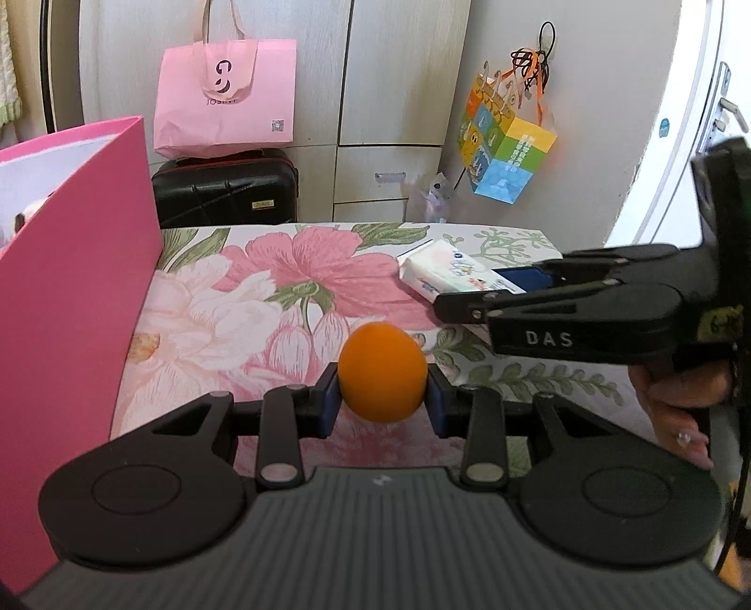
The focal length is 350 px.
* **breadth of the orange egg-shaped sponge:** 33 mm
* **camera range to the orange egg-shaped sponge:** 120 mm
